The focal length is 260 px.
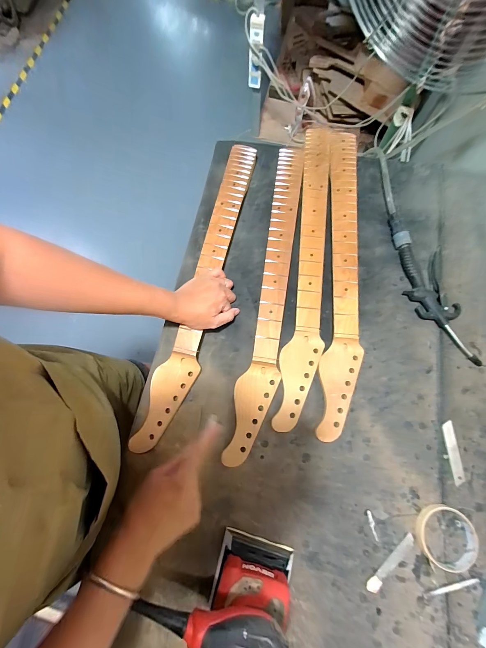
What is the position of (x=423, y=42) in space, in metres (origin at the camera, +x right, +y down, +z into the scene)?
(0.473, -0.736, 0.693)

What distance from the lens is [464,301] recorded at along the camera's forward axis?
51.4 centimetres

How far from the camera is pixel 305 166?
57.4 centimetres

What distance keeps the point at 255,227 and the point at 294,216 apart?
83 mm

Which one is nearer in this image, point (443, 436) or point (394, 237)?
point (443, 436)

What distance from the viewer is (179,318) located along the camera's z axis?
458mm

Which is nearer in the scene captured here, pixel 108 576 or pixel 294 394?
pixel 108 576

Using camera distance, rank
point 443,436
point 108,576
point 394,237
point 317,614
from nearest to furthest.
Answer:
1. point 108,576
2. point 317,614
3. point 443,436
4. point 394,237

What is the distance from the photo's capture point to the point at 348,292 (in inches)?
19.67

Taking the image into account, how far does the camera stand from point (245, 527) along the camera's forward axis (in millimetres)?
423

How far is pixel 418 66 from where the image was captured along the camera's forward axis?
2.433 feet

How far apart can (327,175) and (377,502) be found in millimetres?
623

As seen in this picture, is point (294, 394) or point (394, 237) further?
point (394, 237)

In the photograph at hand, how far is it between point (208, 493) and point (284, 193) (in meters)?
0.59

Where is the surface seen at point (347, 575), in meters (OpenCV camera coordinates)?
(0.158, 0.379, 0.398)

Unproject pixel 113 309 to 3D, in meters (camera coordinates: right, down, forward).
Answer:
(-0.190, -0.021, 0.388)

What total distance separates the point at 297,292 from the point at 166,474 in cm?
36.4

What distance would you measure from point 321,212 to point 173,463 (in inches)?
20.85

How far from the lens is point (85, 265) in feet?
1.11

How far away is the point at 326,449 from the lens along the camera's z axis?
450 millimetres

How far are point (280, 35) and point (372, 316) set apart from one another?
2.52m

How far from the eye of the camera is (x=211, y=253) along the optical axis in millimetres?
524

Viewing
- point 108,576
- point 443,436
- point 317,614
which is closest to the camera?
point 108,576
